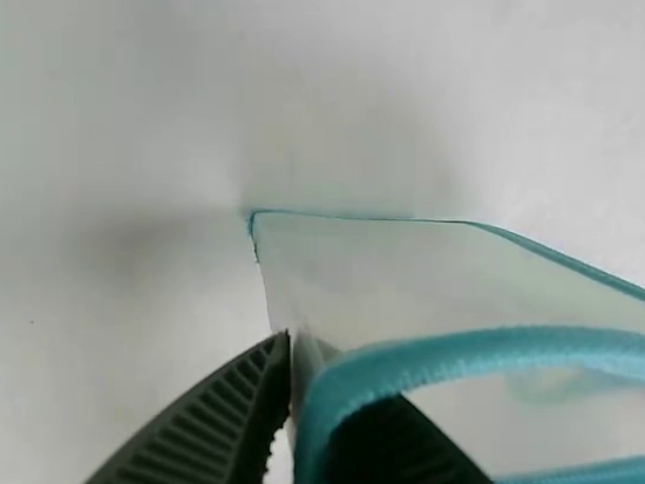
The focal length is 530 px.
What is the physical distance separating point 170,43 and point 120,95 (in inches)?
1.76

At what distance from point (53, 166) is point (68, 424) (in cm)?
14.4

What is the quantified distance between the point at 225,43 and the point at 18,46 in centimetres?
12.2

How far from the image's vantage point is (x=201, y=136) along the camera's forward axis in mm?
318

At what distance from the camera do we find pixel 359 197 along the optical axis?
0.323 meters

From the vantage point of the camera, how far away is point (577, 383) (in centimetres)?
31.0

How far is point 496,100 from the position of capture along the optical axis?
0.343 meters

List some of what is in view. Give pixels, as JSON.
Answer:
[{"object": "pouch", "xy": [452, 278]}]

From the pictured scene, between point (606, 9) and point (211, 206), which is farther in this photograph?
point (606, 9)

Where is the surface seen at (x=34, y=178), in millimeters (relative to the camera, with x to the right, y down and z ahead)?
(-164, -36, 303)

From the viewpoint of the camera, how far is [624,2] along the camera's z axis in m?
0.364

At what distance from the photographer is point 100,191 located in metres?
0.306

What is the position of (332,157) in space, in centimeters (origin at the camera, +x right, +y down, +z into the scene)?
(0.6, -5.2, 32.6)

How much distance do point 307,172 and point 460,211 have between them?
98 millimetres

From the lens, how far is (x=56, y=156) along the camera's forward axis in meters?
0.307

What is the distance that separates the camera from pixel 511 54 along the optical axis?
349mm
